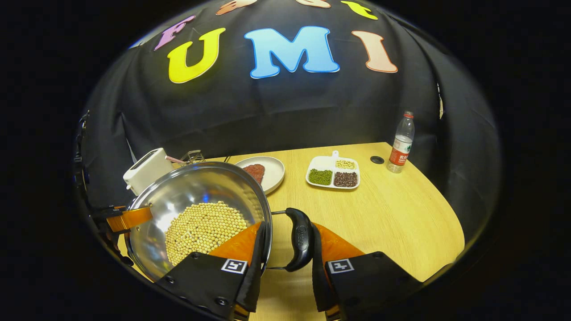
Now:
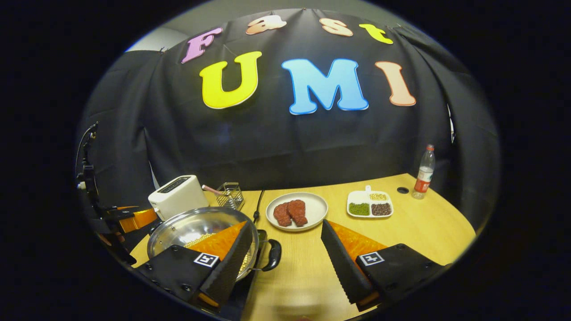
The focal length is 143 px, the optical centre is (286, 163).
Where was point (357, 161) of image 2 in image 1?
[326, 125]
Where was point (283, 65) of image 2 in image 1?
[246, 35]
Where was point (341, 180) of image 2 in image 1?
[309, 145]
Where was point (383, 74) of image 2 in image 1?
[360, 42]
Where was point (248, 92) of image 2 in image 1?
[209, 64]
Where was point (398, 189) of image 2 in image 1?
[371, 158]
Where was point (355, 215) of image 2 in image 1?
[314, 183]
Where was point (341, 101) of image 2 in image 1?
[308, 63]
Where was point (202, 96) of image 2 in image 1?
[168, 75]
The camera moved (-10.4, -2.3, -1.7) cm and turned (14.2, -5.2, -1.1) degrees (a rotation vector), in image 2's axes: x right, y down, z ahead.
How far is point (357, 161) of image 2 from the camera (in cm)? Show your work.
Match in image 1: (326, 125)
Lens distortion: too large to triangulate
Depth: about 60.5 cm
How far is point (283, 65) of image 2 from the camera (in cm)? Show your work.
Match in image 1: (246, 35)
Lens distortion: too large to triangulate
Depth: about 49.1 cm
